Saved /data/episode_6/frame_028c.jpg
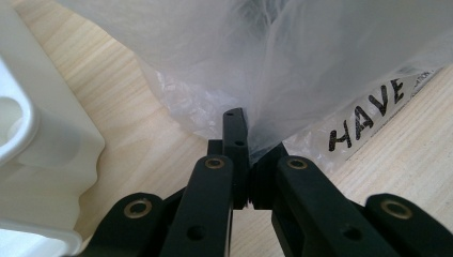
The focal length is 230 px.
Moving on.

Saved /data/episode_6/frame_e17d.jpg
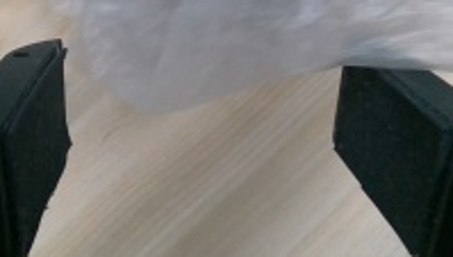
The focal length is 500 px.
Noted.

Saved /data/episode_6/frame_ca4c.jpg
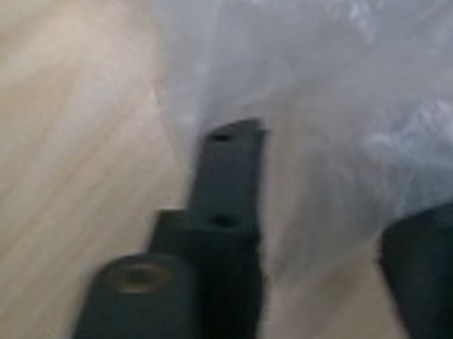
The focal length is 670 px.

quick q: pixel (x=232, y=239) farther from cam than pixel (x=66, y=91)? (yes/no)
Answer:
no
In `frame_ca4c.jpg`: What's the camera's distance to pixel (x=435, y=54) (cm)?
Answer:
Its depth is about 11.1 centimetres.
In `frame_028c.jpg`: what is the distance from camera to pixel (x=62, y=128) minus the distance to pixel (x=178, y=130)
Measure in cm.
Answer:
Approximately -6.6 centimetres.
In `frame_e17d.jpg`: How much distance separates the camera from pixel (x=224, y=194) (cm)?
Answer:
Roughly 18.1 centimetres from the viewpoint.
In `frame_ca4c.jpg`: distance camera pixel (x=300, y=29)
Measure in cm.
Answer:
Pixel (x=300, y=29) sits about 11.9 centimetres away.
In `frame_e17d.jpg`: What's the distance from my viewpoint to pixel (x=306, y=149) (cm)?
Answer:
About 18.7 centimetres.
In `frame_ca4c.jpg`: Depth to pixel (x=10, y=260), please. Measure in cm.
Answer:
14.1 centimetres or so.
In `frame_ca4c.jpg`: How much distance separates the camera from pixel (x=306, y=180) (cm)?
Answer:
That's 11.2 centimetres.
